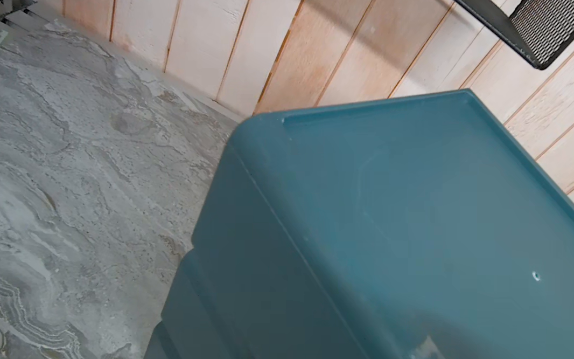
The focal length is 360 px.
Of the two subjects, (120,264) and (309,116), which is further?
(120,264)

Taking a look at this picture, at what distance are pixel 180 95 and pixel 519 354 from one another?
423 mm

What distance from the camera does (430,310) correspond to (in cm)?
9.7

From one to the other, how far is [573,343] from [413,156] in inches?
3.47

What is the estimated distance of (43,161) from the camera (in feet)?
1.110

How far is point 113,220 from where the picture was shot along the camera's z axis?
12.92 inches

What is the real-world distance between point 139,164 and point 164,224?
0.065 metres

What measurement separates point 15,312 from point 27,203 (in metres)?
0.082

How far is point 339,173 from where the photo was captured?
117 millimetres

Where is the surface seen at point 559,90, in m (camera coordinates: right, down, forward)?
(0.315, -0.097, 0.374)

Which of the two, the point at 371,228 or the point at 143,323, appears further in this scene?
the point at 143,323

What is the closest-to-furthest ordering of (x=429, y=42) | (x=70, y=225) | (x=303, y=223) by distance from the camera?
(x=303, y=223) < (x=70, y=225) < (x=429, y=42)

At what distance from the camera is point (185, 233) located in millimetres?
345

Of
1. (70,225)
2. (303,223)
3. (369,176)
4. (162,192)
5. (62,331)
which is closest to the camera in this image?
(303,223)

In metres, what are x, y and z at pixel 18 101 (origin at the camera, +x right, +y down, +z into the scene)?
(-0.230, -0.064, 0.366)

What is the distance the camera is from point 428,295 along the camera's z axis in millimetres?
100

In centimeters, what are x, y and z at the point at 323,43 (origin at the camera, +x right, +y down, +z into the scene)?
(4.5, -14.5, 42.0)

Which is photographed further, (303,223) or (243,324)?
(243,324)

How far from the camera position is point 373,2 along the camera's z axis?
15.00 inches

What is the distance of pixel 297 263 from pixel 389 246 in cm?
2.8

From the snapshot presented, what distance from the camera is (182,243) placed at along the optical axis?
337 mm

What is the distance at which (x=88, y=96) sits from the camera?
1.307 ft

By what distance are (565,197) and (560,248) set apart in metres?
0.043
